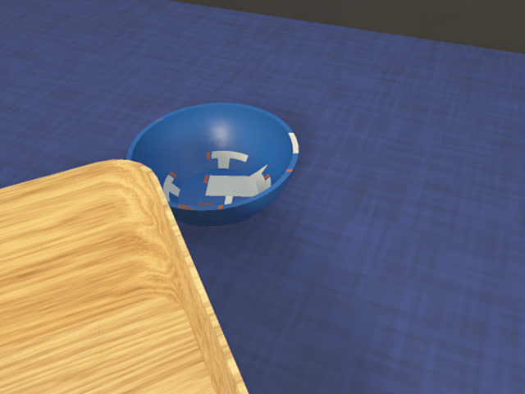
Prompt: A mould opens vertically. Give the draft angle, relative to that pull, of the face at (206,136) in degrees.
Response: 33°

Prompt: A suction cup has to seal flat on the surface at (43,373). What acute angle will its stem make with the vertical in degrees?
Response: 0°

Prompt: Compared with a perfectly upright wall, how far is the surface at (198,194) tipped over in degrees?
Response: 90°

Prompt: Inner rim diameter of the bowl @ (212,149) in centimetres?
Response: 8 cm

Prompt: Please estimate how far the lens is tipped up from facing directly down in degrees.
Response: 47°

